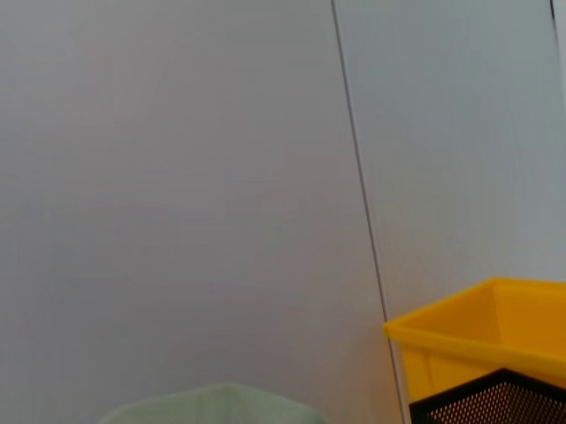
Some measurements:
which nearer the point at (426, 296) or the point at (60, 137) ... the point at (60, 137)
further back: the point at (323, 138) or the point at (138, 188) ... the point at (323, 138)
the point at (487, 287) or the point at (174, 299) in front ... the point at (174, 299)
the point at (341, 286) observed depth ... 41.6 cm
